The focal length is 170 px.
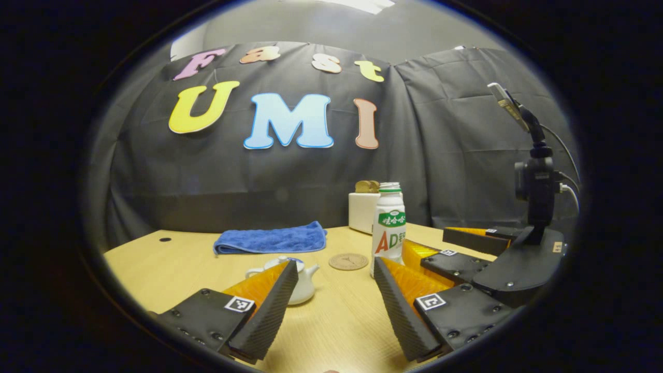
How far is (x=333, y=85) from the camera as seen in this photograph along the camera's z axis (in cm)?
52.9

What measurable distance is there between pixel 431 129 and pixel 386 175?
321 mm

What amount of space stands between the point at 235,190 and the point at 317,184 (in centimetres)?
30.4

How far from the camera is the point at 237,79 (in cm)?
44.5

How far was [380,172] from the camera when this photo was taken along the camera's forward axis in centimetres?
58.4

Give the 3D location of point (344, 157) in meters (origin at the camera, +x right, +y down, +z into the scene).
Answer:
(0.030, -0.125, 0.562)

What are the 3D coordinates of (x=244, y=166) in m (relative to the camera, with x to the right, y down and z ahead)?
(-0.315, -0.093, 0.518)

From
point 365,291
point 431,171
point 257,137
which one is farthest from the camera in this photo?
point 431,171

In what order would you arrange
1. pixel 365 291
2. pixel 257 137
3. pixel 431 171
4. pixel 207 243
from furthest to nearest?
pixel 431 171
pixel 257 137
pixel 207 243
pixel 365 291

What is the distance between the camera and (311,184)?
563 mm

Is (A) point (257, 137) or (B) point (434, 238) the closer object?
(B) point (434, 238)

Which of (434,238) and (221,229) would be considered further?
(221,229)

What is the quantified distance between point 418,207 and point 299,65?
0.836m

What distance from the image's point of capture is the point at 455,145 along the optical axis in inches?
23.24

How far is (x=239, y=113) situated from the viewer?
0.478 metres

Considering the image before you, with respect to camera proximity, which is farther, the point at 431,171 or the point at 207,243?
the point at 431,171

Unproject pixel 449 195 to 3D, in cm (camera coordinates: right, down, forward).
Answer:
(46.0, 2.5, 56.3)

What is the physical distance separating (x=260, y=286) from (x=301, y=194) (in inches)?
19.52

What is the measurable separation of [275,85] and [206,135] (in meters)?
0.343

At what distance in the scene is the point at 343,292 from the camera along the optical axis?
0.632 ft

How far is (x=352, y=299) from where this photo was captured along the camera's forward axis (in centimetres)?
17.4

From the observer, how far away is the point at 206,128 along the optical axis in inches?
17.69

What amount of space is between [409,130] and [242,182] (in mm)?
668
